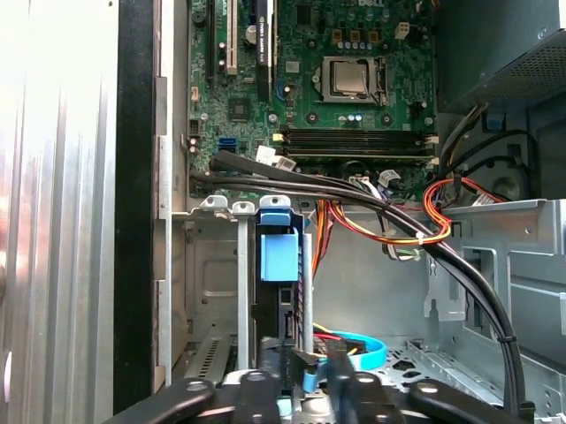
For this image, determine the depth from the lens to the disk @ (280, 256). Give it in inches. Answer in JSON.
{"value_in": 7.7}
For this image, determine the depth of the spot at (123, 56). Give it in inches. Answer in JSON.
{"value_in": 7.0}
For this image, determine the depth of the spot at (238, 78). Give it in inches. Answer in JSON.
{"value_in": 13.4}
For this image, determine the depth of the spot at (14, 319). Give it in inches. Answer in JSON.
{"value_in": 13.2}
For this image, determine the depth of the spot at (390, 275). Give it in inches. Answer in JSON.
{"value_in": 14.2}
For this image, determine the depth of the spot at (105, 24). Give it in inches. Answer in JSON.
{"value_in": 14.0}
